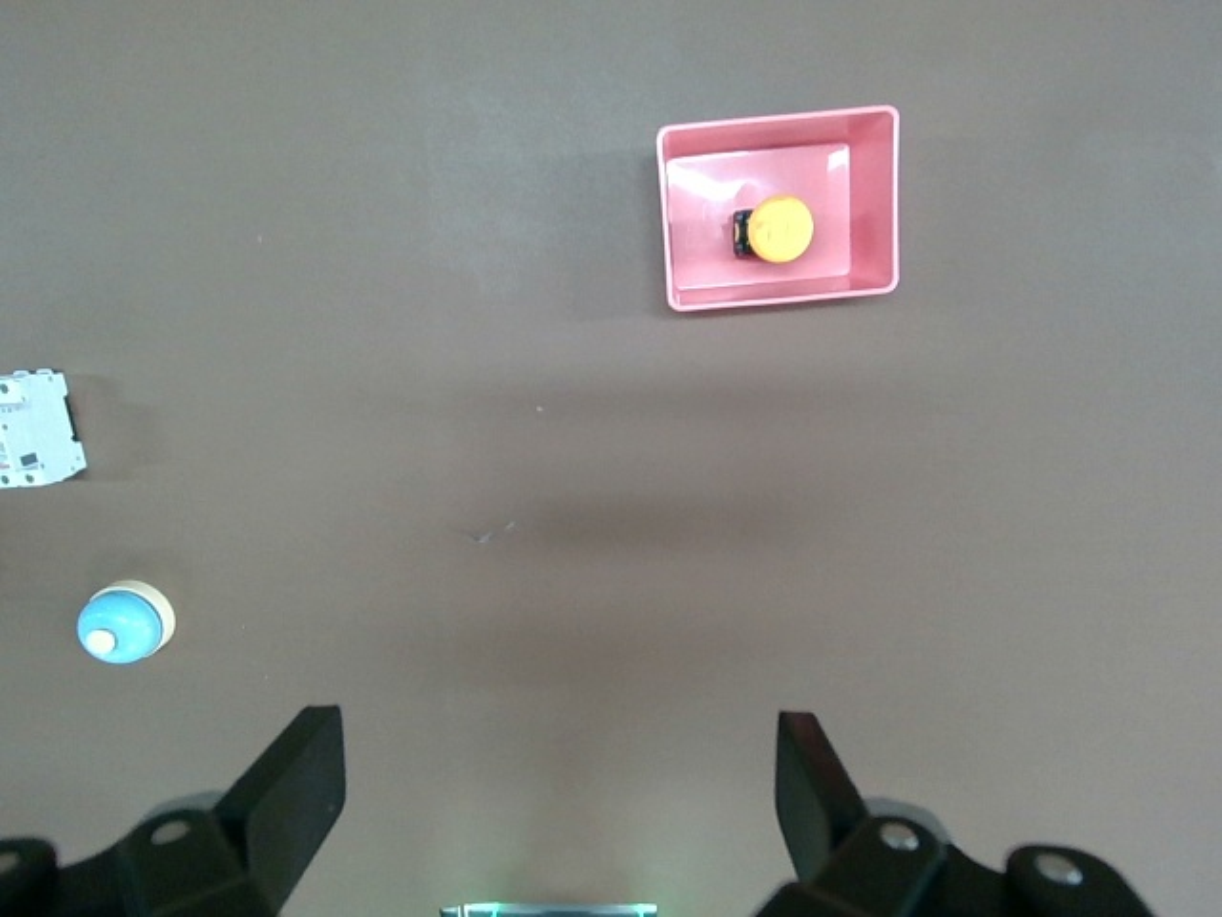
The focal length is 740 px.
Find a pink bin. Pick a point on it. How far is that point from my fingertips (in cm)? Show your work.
Where the fingertips would meet: at (567, 730), depth: about 16.4 cm
Pink bin: at (695, 213), depth: about 51.1 cm
Ahead = object depth - fingertip depth = 51.1 - 16.4 = 34.7 cm
Right of the fingertips: about 6.6 cm
Down from the fingertips: about -23.2 cm
Distance = sqrt(ahead^2 + right^2 + down^2) = sqrt(34.7^2 + 6.6^2 + (-23.2)^2) = 42.3 cm
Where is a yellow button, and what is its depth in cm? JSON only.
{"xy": [778, 228], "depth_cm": 43.8}
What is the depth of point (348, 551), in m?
0.574
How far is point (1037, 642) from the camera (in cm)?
59.8
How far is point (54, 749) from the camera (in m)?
0.620
